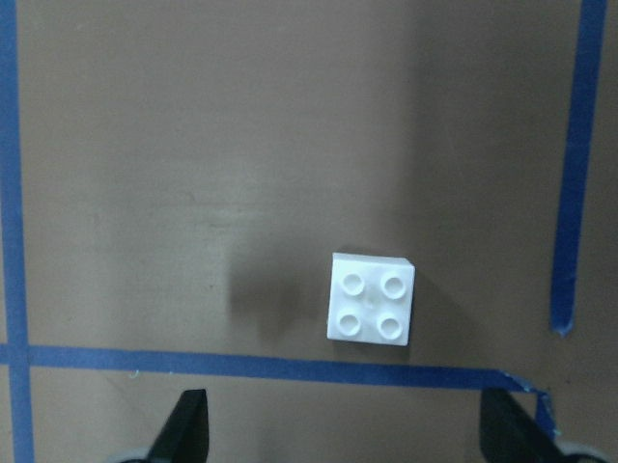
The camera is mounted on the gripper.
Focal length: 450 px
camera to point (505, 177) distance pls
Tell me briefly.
Point (505, 177) appears at a camera distance of 186 mm.
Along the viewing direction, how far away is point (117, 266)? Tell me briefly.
Measured from the camera, point (117, 266) is 198 mm away.
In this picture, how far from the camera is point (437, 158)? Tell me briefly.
The picture puts point (437, 158) at a depth of 187 mm.
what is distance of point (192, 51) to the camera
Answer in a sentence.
Seen from the camera, point (192, 51) lies at a depth of 186 mm.
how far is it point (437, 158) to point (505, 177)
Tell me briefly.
Point (437, 158) and point (505, 177) sit about 29 mm from each other.
